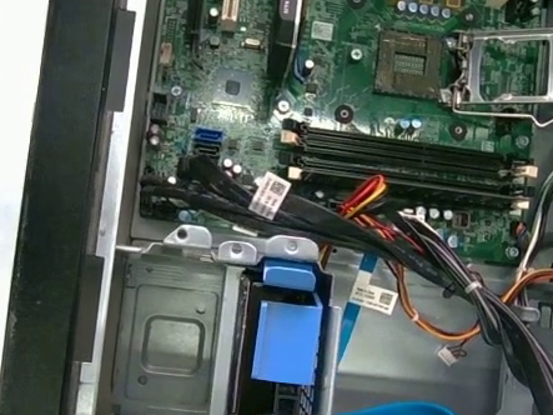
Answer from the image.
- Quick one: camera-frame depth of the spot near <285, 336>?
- 6.4 in.
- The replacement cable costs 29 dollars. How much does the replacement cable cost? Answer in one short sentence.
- The replacement cable costs 29 dollars.
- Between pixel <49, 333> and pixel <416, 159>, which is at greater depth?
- Pixel <416, 159>.
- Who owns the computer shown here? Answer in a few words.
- Can't tell from the photo
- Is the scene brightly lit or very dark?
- Brightly lit
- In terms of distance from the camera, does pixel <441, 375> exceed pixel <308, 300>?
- Yep.
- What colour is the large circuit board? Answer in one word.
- Green
